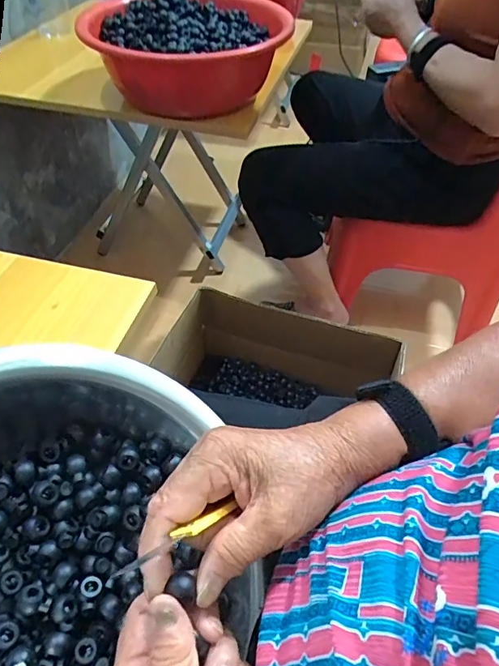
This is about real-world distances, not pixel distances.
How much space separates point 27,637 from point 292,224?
0.757 meters

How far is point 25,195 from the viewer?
1100mm

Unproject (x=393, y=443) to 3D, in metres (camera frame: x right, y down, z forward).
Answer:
(0.085, 0.066, 0.269)

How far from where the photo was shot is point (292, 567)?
0.868 ft

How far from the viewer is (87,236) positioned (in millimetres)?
1472

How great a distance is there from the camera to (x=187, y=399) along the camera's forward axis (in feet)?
1.140

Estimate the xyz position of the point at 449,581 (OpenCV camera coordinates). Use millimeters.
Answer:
(75, 94, 171)

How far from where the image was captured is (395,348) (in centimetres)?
74.2

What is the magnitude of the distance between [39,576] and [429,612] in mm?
262

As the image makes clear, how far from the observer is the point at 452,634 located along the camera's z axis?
15.5cm

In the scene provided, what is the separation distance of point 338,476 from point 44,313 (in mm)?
352

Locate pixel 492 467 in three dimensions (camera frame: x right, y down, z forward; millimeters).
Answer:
(96, 53, 180)

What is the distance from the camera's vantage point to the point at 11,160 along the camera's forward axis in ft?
3.418

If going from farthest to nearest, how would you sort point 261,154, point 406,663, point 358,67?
point 358,67
point 261,154
point 406,663

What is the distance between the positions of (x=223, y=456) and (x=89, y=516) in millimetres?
155

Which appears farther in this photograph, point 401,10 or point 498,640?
point 401,10

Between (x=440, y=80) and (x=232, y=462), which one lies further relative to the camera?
(x=440, y=80)

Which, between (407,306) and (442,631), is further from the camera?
(407,306)

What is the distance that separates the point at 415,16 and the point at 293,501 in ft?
2.378

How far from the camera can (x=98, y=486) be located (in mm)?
338

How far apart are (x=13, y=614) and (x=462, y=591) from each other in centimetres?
28.8

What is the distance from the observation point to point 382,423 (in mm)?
276

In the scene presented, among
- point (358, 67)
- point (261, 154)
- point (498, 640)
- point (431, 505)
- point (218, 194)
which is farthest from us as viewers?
point (358, 67)
